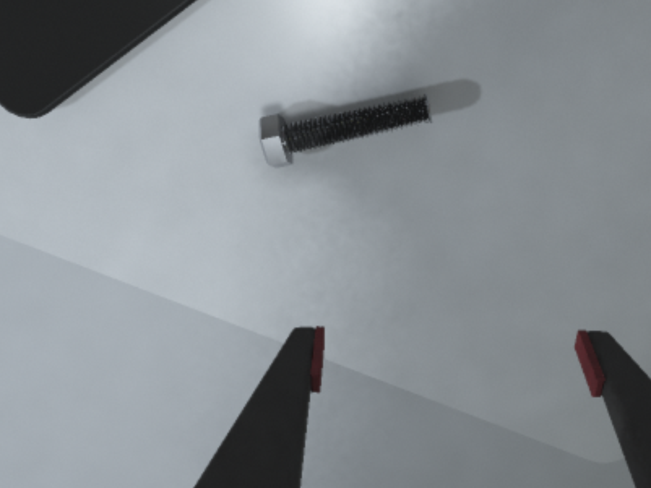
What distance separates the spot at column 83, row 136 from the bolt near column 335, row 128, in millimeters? 87
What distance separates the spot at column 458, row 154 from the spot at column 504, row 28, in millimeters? 43
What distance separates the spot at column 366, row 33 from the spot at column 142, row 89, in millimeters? 75
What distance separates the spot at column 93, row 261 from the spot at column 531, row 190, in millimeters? 162
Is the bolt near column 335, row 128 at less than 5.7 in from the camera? no
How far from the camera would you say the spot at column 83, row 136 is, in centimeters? 24.8
